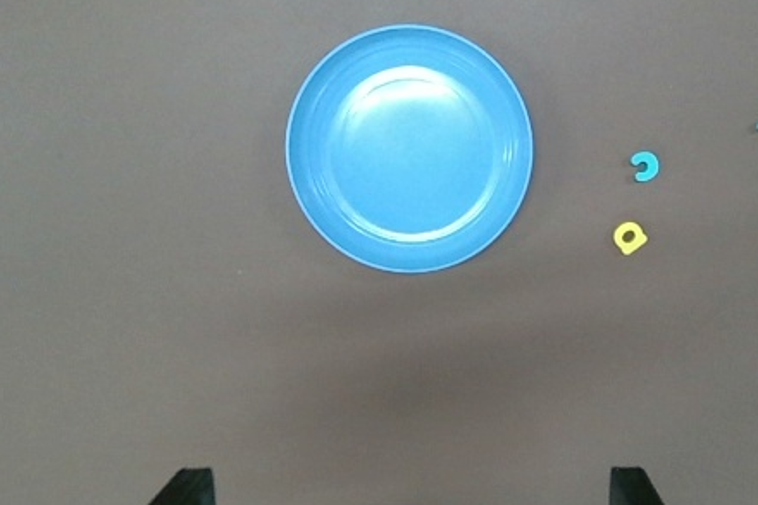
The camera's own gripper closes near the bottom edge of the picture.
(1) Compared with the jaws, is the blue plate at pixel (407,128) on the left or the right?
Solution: left
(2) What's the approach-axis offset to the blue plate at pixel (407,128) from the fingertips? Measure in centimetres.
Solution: 39.6
